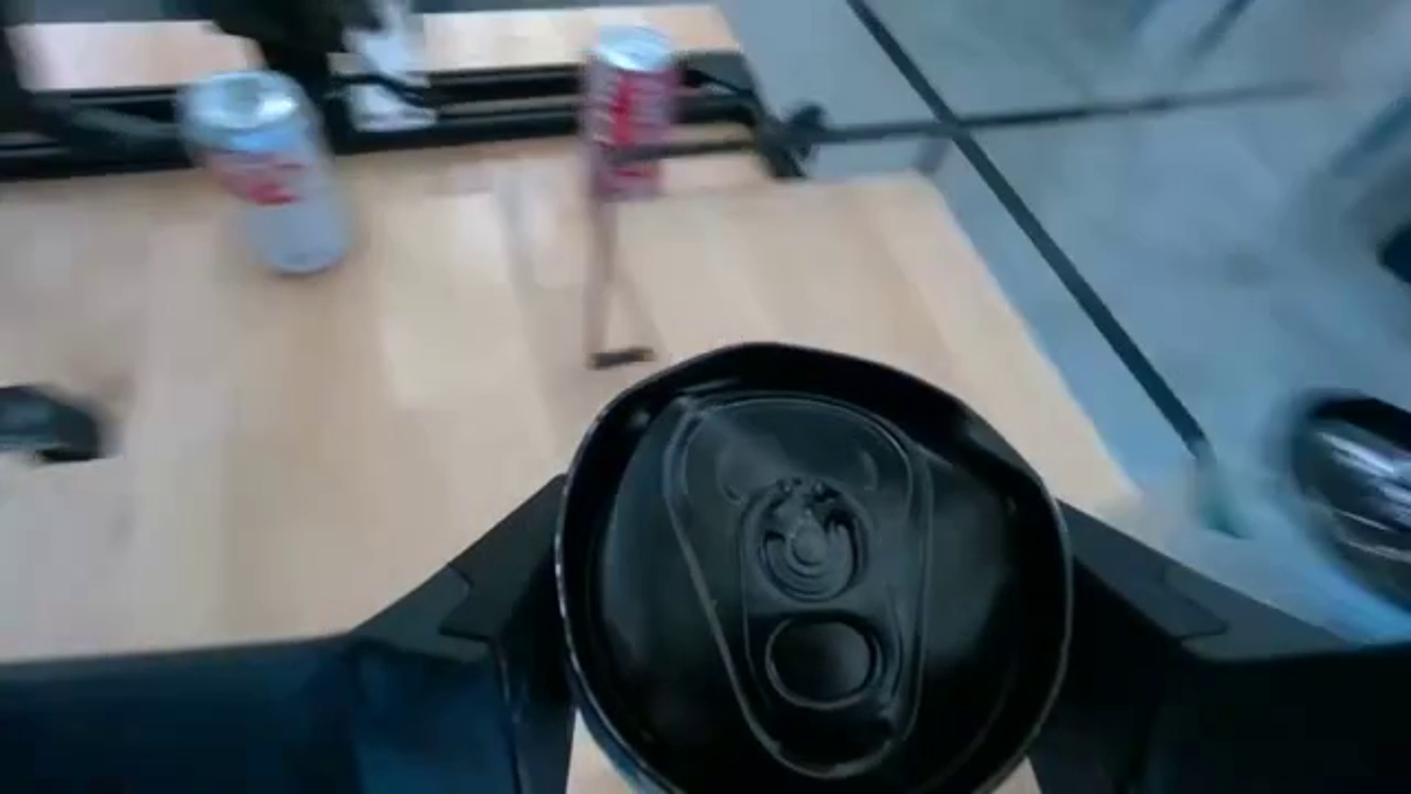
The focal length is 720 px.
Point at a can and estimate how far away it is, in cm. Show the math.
Location: (252, 129)
Edge pixels: (230, 191), (325, 143)
Size in pixels = sqrt((325 - 230)^2 + (191 - 143)^2) = 106 px
True size: about 6.1 cm
Distance = focal length * true size / size in pixels = 720 * 6.1 / 106 = 41.4 cm
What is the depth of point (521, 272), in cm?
53.2
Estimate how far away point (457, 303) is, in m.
0.51
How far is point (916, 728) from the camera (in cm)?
7.2
